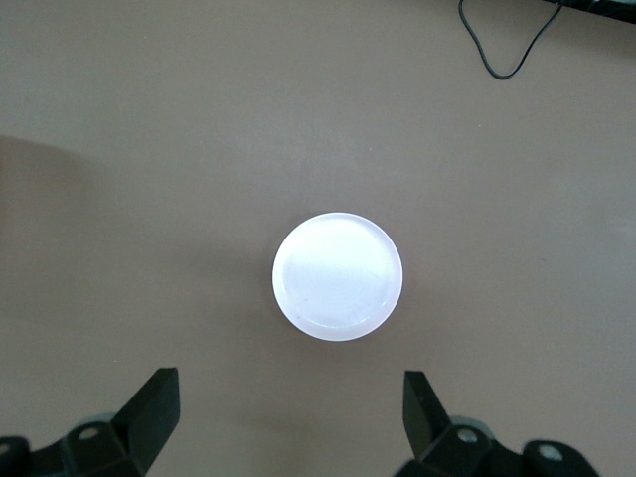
[request] please estimate depth for the white plate at pixel 338,277
[reply] 22.1 inches.
[request] What's the camera's distance to the spot at 338,85?
[reply] 21.4 inches.
[request] If I'm looking through this camera, how far away is the spot at 345,108?
[reply] 21.5 inches.
[request] What distance is the spot at 301,340 from the camera at?
[reply] 22.5 inches.
